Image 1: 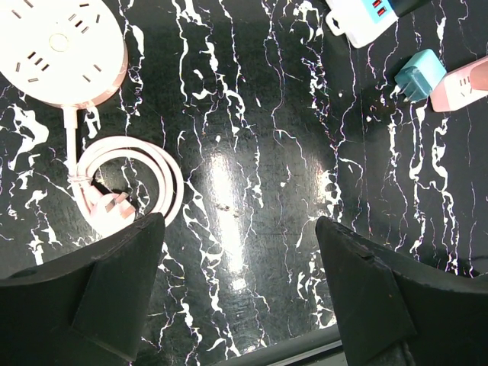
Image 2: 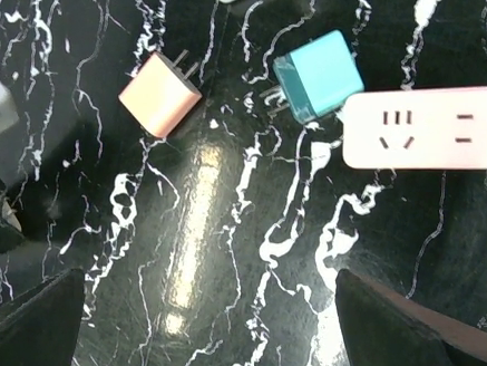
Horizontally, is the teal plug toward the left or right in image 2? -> right
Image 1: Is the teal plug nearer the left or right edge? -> right
